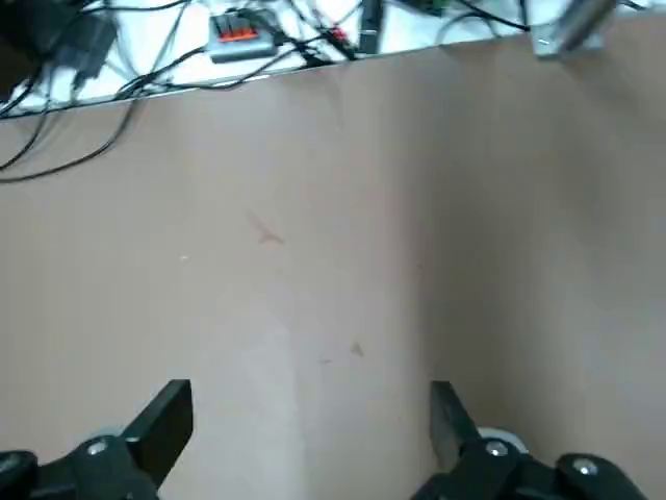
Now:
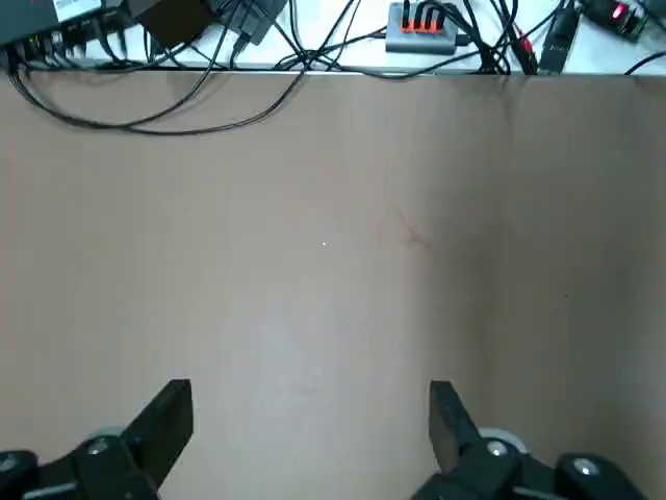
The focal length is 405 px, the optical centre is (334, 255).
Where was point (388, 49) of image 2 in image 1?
[215, 61]
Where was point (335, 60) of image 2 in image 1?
[169, 81]
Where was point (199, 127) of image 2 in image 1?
[52, 167]
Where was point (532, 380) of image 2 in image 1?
[400, 353]
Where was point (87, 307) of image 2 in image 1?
out of view
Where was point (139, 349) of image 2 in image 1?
[26, 392]
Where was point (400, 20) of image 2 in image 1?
[217, 32]
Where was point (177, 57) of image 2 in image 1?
[21, 104]
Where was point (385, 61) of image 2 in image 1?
[214, 73]
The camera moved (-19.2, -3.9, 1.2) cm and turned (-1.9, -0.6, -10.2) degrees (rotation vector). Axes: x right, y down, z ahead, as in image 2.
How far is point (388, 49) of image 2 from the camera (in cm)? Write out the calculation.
In image 1: (215, 61)
Lens distortion: small
Corrected for the turn = (215, 61) rotated by (1.9, 0.6, 10.2) degrees = (255, 27)
Parallax in x = 255 - 388 = -133 px
Pixels from centre = 255 - 334 = -79 px
Depth = (focal length · move right - pixels from centre · move ahead) / parallax = (405 · (-19.2) - (-79) · 1.2) / (-133) = (-7776 - (-94.8)) / (-133) = -7681.2 / (-133) = 57.8 cm
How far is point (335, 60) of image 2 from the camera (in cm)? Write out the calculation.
In image 1: (169, 81)
Lens distortion: small
Corrected for the turn = (169, 81) rotated by (1.9, 0.6, 10.2) degrees = (206, 39)
Parallax in x = 206 - 335 = -129 px
Pixels from centre = 206 - 334 = -128 px
Depth = (focal length · move right - pixels from centre · move ahead) / parallax = (405 · (-19.2) - (-128) · 1.2) / (-129) = (-7776 - (-153.6)) / (-129) = -7622.4 / (-129) = 59.1 cm
